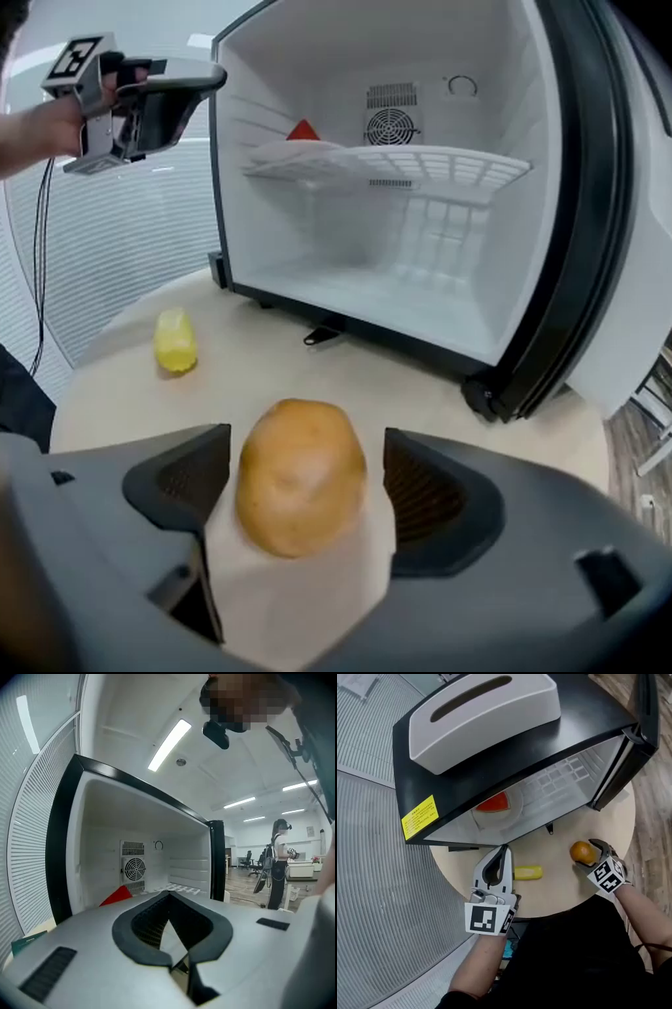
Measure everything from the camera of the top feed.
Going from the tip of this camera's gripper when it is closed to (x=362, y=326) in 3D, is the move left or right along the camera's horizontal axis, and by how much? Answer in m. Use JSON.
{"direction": "right", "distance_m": 0.054}

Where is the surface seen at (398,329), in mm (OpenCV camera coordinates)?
(66, -8, 211)

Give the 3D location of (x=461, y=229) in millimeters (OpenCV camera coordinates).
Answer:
(214, -176, 289)

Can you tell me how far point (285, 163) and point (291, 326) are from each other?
22.9cm

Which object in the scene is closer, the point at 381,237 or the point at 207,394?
the point at 207,394

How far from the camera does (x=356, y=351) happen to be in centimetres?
25.4

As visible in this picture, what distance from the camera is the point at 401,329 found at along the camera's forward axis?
0.689ft

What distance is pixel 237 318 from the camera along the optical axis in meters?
0.304

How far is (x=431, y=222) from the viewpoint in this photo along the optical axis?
308mm

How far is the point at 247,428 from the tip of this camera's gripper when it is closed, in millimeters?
77

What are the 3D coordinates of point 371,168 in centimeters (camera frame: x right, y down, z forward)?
(5.5, -22.8, 22.7)

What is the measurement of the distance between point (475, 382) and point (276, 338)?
9.66 inches

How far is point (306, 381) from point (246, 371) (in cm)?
7.1

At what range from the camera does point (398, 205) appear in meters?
0.318

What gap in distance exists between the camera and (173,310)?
22.4 centimetres

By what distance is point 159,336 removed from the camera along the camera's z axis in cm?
17.2

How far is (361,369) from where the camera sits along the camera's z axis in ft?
0.751

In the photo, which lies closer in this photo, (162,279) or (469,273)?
(469,273)

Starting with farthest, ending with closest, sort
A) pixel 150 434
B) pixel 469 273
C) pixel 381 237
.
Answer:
1. pixel 381 237
2. pixel 469 273
3. pixel 150 434

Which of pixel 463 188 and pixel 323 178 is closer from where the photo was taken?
pixel 463 188

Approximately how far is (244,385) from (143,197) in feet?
2.722

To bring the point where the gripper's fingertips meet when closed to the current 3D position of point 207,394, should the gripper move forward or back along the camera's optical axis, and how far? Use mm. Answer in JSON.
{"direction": "forward", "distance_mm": 71}

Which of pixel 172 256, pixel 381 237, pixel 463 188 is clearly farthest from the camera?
pixel 172 256

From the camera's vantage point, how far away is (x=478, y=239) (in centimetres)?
28.2

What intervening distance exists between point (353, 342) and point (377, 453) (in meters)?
0.145

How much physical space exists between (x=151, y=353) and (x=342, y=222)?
41.7 centimetres

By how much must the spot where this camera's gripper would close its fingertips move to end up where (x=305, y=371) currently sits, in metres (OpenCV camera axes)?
(-0.011, -0.012, 0.113)
